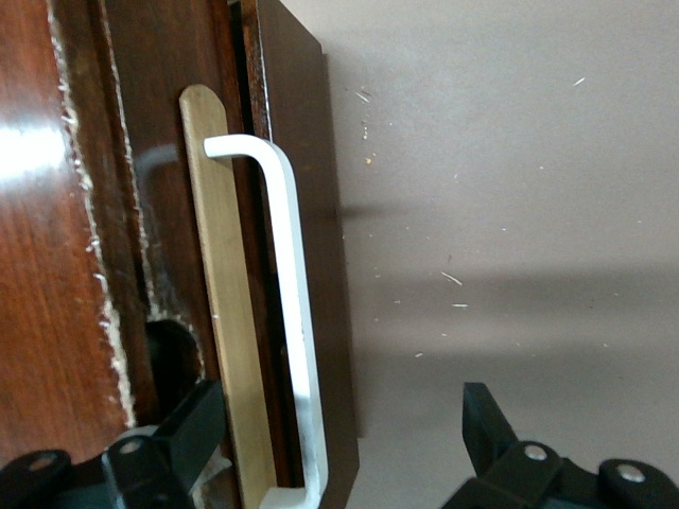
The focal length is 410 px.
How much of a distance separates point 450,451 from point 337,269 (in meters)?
0.17

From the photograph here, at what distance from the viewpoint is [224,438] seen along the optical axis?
159 mm

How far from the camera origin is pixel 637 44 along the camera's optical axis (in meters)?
0.24

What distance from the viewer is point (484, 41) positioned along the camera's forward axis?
263 mm

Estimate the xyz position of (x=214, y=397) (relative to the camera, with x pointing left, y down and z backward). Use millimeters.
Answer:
(46, 50, -149)

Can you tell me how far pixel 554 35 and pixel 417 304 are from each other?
196 millimetres

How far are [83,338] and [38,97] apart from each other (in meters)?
0.07

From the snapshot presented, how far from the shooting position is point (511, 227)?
10.98 inches

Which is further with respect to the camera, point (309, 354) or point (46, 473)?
point (309, 354)

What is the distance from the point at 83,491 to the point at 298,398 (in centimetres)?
7.8

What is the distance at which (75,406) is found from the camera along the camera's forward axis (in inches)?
5.07

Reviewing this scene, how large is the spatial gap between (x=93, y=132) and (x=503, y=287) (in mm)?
258

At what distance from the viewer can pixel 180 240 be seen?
140 mm

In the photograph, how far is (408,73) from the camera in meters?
0.28

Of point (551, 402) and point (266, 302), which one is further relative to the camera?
point (551, 402)

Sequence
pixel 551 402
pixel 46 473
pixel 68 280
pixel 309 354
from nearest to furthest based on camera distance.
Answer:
pixel 46 473 < pixel 68 280 < pixel 309 354 < pixel 551 402

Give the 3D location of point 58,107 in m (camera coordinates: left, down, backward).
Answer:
(0.077, -0.041, -0.111)

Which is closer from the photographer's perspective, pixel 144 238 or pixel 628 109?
pixel 144 238

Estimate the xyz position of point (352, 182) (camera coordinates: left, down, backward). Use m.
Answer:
(-0.007, -0.056, -0.302)

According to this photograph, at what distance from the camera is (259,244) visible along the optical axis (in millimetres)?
189

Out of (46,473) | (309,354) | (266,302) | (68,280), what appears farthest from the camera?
(266,302)

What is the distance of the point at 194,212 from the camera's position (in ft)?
0.49

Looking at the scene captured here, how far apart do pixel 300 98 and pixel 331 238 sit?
0.304 feet
